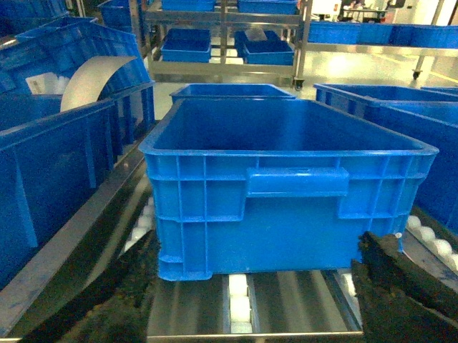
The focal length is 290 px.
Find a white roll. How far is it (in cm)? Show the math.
Pixel: (237, 280)
Edges: (229, 285), (247, 285)
Apparent size = 247 - 229 = 18 px
Actual size ~ 2.2 cm
Distance = focal length * actual size / apparent size = 290 * 2.2 / 18 = 35.4 cm
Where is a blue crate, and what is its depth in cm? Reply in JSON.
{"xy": [273, 186], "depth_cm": 28.3}
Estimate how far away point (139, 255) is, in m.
0.08
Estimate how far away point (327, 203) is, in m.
0.32
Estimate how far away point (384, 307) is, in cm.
8.0
